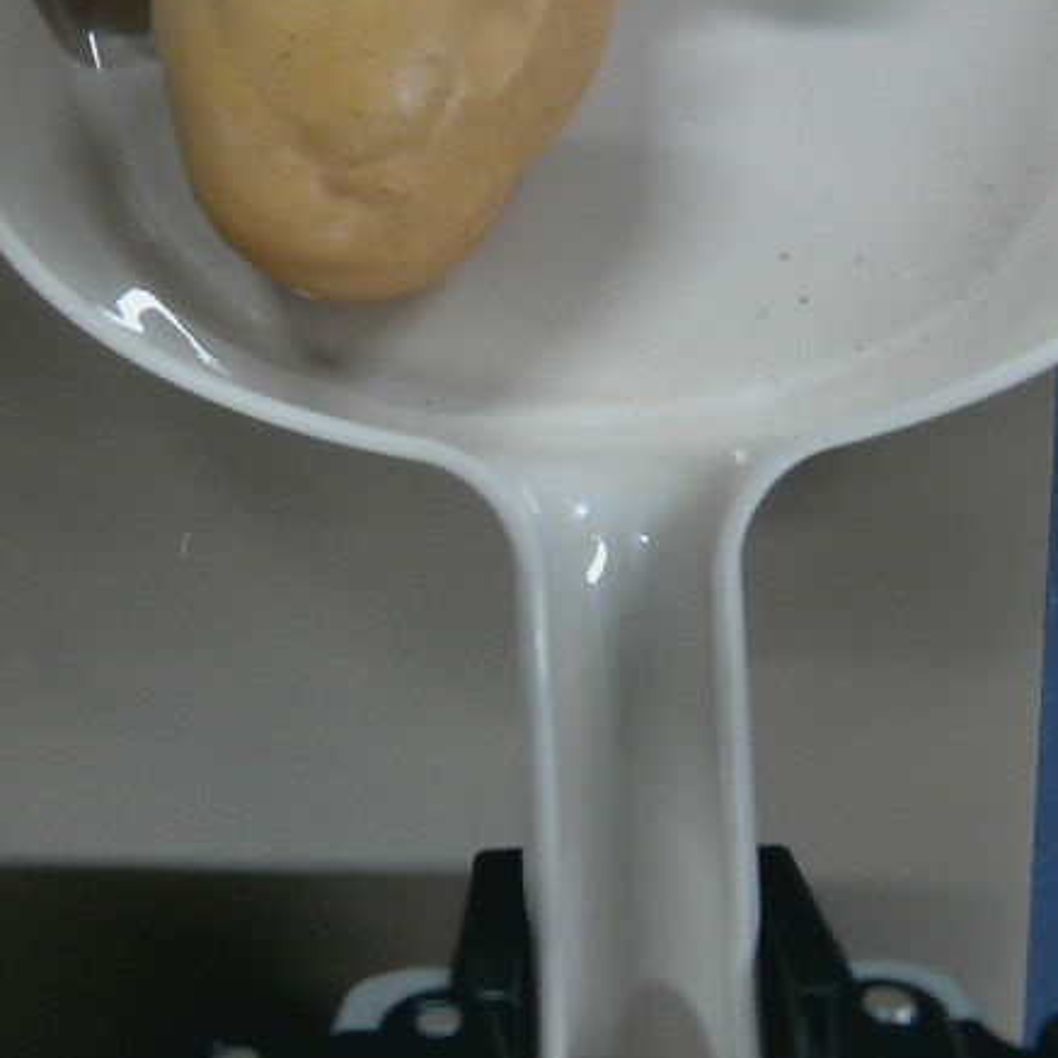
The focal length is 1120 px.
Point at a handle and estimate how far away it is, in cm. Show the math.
Pixel: (642, 858)
Edges: (536, 778), (749, 774)
Apparent size = sqrt((749 - 536)**2 + (778 - 774)**2) = 213 px
Actual size ~ 2.8 cm
Distance from the camera = focal length * actual size / apparent size = 1120 * 2.8 / 213 = 14.7 cm
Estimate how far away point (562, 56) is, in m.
0.178
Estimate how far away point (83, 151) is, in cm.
19.5
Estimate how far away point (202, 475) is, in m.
0.227
